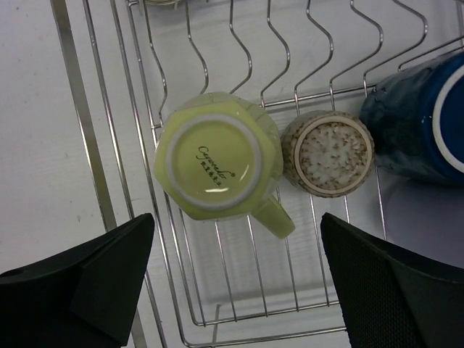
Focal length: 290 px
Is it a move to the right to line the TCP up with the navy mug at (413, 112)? Yes
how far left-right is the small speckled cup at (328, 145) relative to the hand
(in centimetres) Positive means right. 6.8
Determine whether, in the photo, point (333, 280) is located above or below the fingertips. Below
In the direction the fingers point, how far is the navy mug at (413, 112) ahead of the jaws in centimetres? 5.6
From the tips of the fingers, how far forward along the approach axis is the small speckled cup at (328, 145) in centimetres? 7.1
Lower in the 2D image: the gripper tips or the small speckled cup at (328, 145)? The gripper tips
